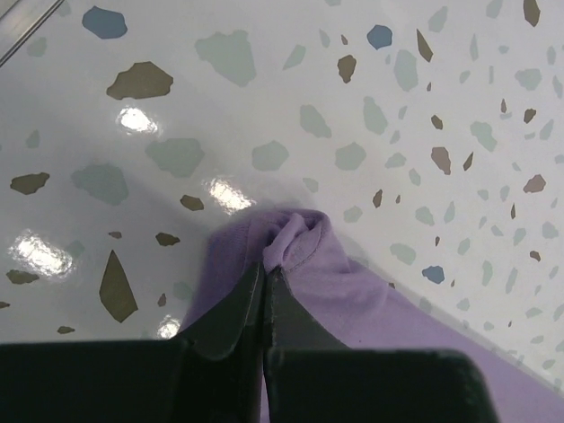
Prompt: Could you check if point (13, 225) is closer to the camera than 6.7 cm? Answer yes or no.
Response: no

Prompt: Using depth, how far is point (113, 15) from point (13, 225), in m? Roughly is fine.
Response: 0.09 m

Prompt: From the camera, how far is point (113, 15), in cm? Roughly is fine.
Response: 14 cm

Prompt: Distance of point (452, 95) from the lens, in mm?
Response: 206 mm

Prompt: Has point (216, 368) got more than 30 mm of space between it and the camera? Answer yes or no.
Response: yes

